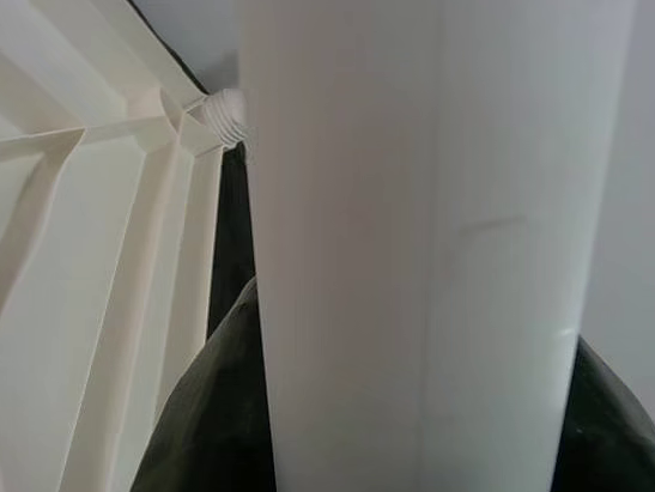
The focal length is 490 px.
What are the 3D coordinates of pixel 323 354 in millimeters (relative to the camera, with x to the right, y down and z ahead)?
(0, 12, 55)

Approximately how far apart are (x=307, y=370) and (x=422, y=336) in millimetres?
14

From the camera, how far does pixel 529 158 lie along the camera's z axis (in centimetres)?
5.6

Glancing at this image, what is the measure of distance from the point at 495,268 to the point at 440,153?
0.049ft

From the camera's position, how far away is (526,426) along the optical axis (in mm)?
55

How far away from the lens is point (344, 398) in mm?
54

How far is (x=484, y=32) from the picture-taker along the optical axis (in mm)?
52

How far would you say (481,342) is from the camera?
5.5cm

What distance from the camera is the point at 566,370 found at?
0.192 ft

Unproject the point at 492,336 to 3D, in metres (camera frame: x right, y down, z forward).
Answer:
(0.019, 0.011, 0.055)

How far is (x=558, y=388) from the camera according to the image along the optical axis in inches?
2.26

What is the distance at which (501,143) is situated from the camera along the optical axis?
2.16 inches

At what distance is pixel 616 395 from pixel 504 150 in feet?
0.11

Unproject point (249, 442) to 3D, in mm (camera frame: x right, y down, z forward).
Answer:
(-9, 23, 57)

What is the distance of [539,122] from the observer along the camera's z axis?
0.06 meters
